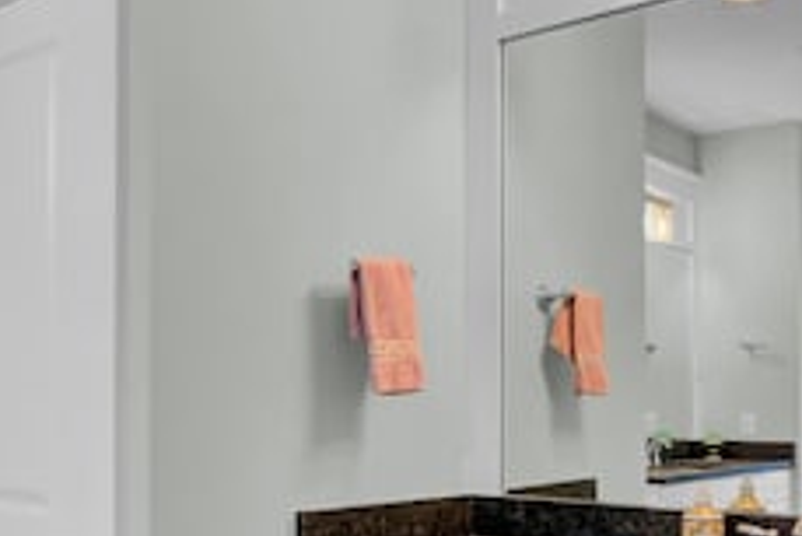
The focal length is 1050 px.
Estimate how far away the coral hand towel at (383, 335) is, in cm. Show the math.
Edge pixels: (380, 256), (393, 396)
Actual span ~ 29.2 cm
Span in pixels = sqrt((393 - 380)**2 + (396 - 256)**2) = 141 px
Depth = focal length * actual span / span in pixels = 1050 * 29.2 / 141 = 217.4 cm
